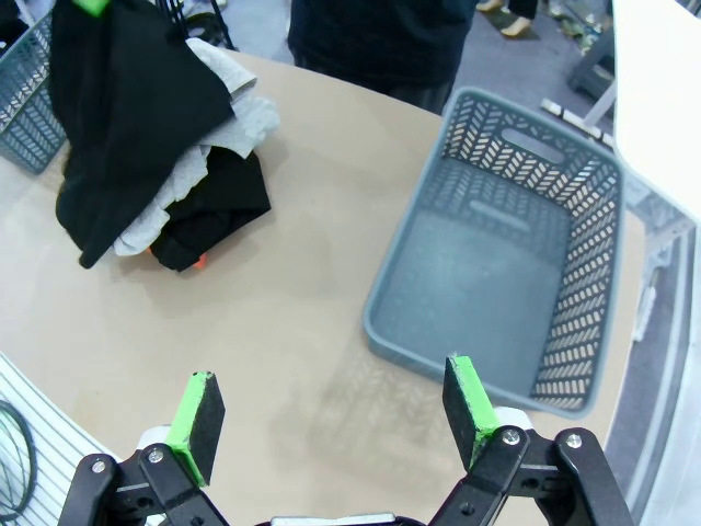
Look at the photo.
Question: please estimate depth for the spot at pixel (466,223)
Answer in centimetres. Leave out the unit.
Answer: 47.8

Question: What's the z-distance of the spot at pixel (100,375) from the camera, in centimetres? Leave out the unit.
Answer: 40.6

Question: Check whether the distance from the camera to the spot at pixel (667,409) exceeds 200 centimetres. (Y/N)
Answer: N

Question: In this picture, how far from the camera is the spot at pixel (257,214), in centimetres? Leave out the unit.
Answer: 43.3

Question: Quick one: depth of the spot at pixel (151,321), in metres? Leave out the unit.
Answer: 0.430

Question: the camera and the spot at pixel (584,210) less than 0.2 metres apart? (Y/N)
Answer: N

